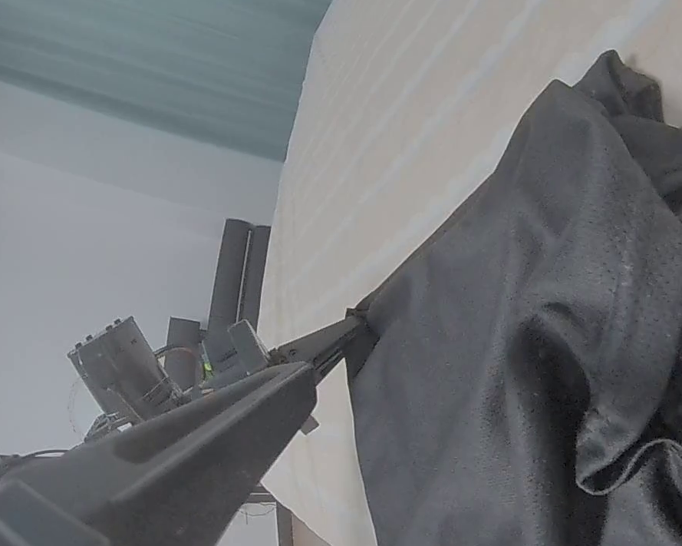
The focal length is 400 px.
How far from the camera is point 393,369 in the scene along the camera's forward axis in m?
0.263

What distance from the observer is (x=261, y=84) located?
80.38 inches

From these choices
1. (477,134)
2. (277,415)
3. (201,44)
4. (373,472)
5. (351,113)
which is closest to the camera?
(277,415)

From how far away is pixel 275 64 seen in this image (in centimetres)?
189.3

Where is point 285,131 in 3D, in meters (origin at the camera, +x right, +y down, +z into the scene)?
(-0.369, -0.836, 2.415)

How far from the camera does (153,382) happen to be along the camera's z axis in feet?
0.968

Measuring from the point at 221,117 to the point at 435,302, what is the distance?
7.928ft

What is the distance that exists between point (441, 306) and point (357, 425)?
133mm

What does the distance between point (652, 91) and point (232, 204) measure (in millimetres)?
2616

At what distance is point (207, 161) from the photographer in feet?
8.398

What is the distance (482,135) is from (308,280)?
0.426 meters

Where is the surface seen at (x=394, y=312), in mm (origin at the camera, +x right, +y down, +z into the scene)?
(35, 27, 275)

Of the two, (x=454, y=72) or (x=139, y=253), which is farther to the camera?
(x=139, y=253)

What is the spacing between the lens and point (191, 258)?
8.240 ft

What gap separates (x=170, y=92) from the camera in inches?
84.47

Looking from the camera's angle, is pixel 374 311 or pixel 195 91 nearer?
pixel 374 311

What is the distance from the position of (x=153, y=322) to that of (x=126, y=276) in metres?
0.297

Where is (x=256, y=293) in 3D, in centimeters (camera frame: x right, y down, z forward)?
(-50.2, 12.9, 250.3)

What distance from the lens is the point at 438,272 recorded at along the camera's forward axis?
0.735 feet

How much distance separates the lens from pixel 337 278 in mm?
489

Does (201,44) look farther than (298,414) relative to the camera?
Yes

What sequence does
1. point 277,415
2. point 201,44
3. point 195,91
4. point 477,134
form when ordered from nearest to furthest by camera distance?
point 277,415
point 477,134
point 201,44
point 195,91

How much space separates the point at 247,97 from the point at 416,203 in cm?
212.8
